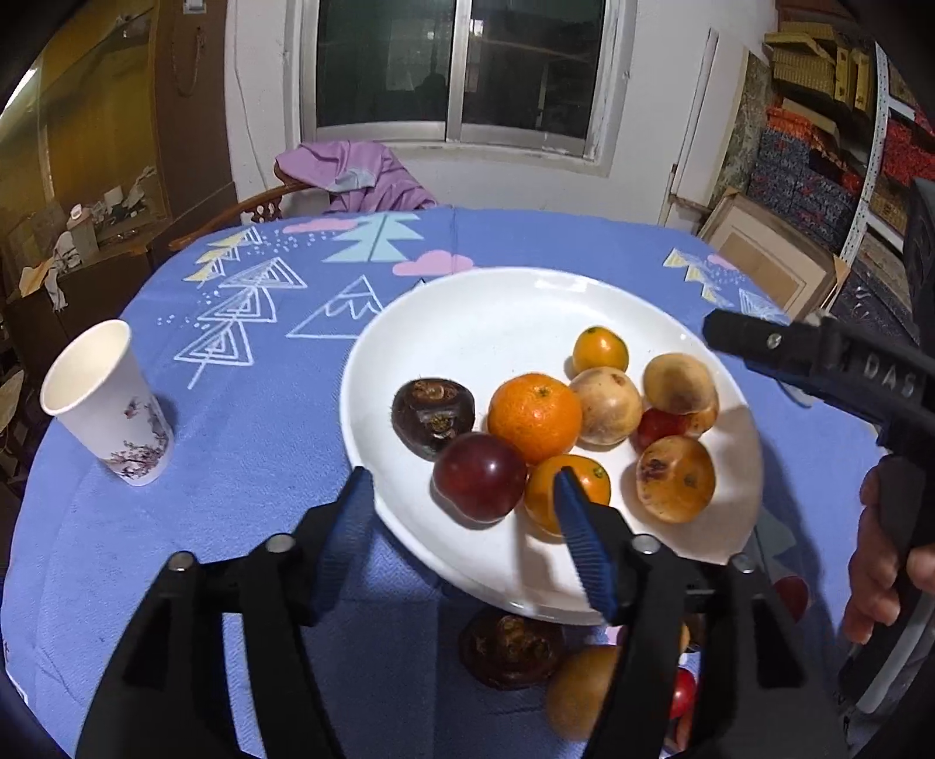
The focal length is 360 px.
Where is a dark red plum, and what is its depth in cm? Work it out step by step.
Position in the image: (480, 476)
Opposite edges: (446, 447), (512, 509)
Size in pixels = √((512 − 446)² + (509 − 447)²) = 91 px
Physical size ≈ 3.8 cm
Depth = focal length × physical size / size in pixels = 360 × 3.8 / 91 = 15.0 cm
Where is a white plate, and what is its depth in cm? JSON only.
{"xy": [468, 304], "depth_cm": 26.0}
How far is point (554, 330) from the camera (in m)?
0.266
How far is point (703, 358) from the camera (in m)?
0.226
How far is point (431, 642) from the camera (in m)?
0.124
